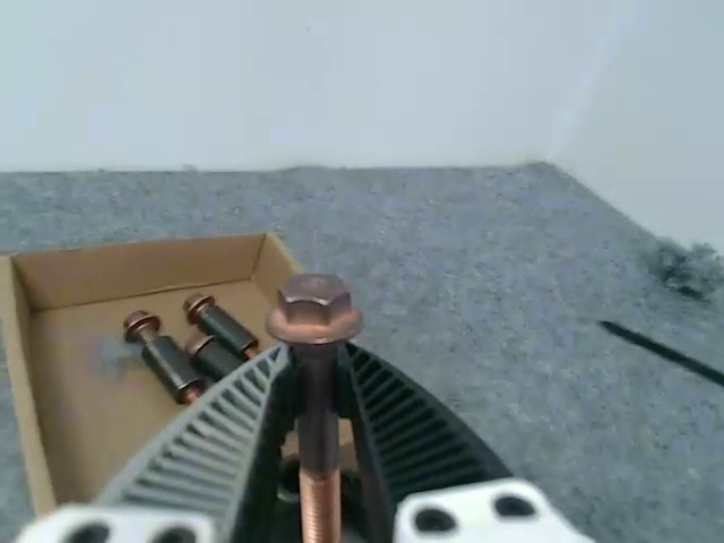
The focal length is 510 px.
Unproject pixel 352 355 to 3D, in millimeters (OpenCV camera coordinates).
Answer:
(0, 20, 121)

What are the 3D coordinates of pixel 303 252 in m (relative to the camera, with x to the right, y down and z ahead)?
(-0.045, -0.016, 0.475)

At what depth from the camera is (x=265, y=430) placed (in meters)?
0.10

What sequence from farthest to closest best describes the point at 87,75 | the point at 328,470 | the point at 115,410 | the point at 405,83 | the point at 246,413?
the point at 405,83, the point at 87,75, the point at 115,410, the point at 328,470, the point at 246,413

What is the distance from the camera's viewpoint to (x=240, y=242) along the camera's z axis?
1.288ft

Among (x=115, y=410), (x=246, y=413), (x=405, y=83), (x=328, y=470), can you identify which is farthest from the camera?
(x=405, y=83)

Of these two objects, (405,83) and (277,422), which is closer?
(277,422)

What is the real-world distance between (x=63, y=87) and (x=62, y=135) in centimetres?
4.2

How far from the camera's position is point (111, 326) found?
341 millimetres

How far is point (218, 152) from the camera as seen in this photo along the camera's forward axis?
55.8 cm

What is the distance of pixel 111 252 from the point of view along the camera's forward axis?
1.107 ft

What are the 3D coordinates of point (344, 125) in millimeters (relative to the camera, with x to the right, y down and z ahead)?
(-10, -178, 627)

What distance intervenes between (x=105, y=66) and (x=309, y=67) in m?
0.20

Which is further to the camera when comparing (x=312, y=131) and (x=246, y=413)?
(x=312, y=131)

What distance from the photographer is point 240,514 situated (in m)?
0.07

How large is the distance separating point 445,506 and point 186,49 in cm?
51.3

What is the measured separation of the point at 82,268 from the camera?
33.4 centimetres

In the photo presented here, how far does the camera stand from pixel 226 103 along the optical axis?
0.54 m

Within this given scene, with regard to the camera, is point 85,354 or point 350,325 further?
point 85,354

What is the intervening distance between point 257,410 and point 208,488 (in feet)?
0.07

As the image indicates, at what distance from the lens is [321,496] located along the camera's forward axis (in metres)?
0.14

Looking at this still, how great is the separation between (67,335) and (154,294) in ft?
0.20

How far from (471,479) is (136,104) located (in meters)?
0.51
